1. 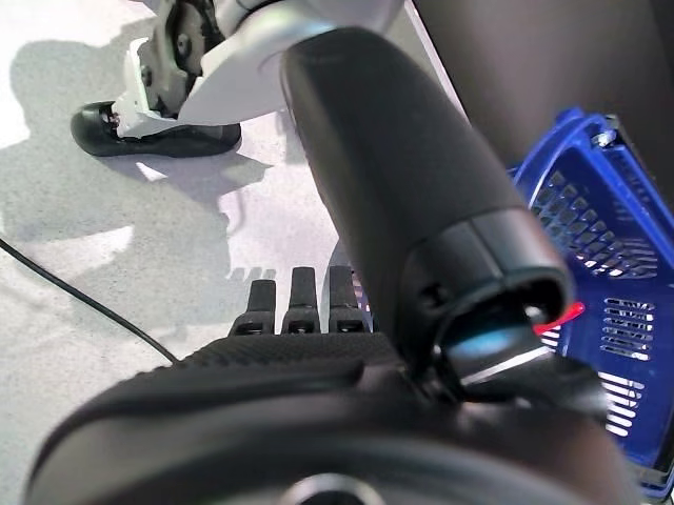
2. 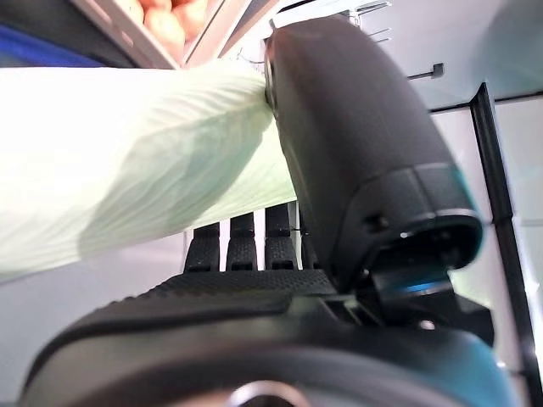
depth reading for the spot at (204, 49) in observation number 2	45 cm
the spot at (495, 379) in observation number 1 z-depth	5 cm
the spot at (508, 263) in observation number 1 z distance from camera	5 cm
